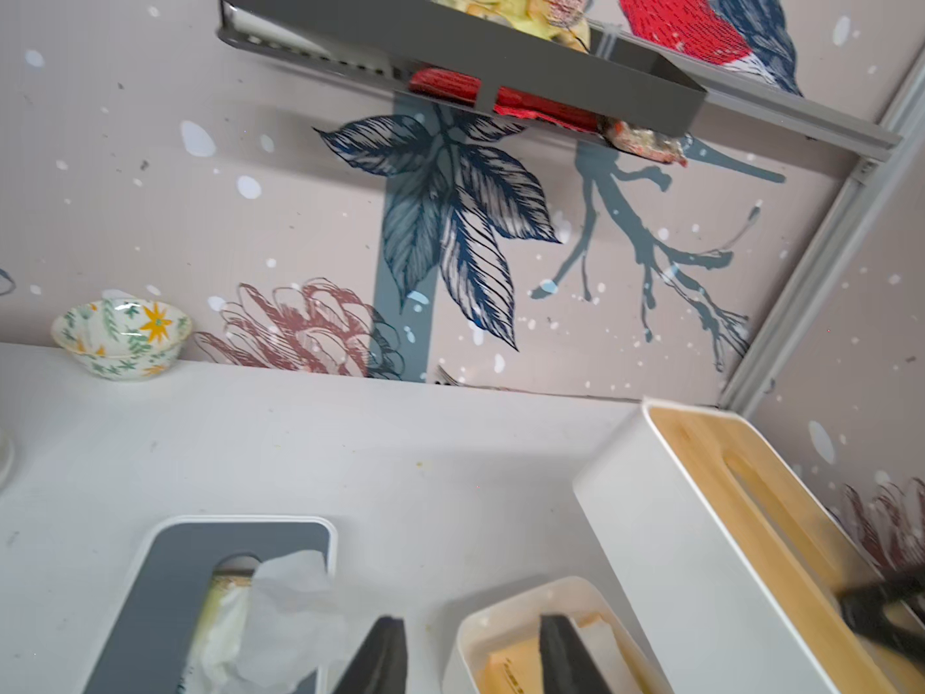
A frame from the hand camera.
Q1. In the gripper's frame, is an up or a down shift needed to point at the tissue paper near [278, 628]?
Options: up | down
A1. down

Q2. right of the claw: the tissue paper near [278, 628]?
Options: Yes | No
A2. No

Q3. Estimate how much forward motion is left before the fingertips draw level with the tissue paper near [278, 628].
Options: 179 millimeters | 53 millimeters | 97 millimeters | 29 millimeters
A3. 97 millimeters

